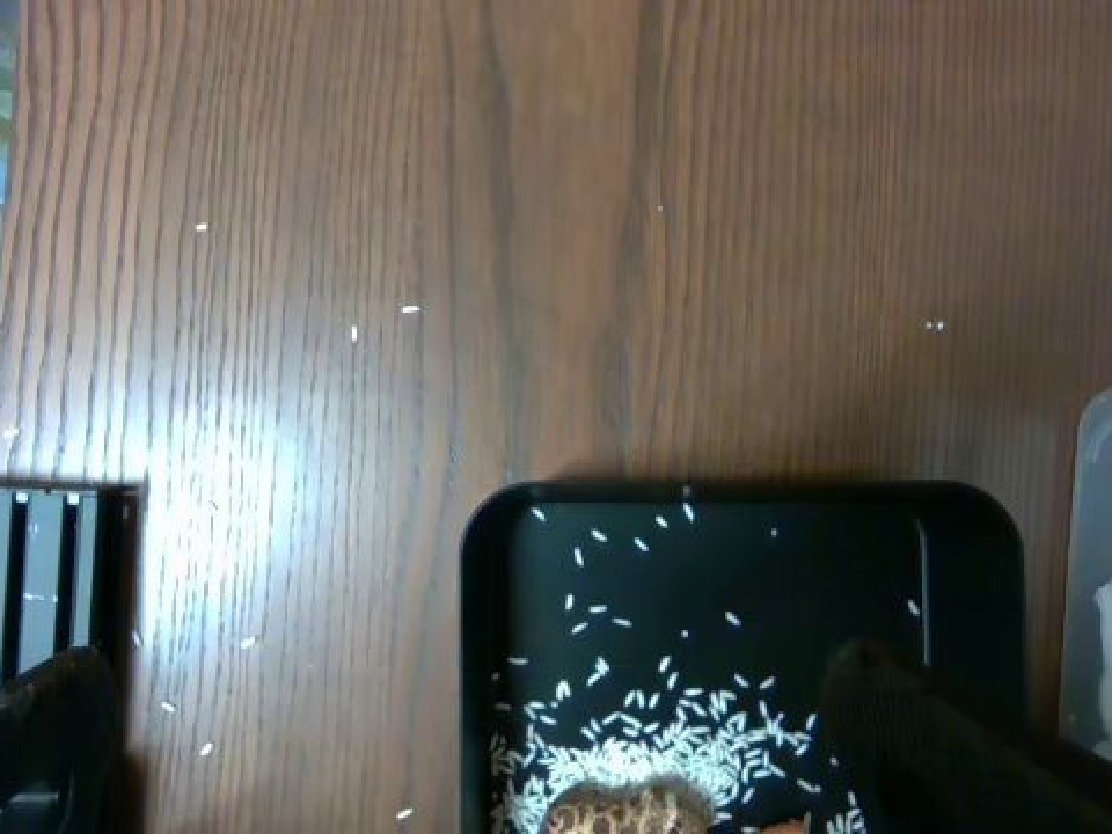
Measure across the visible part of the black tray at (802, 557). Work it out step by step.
Actual span ≈ 18.9 cm
Edges: (462, 656), (1022, 656)
Span in the image = 1022 - 462 = 560 px
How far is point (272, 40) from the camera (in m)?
0.305
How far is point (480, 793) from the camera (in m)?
0.280
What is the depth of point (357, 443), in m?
0.297
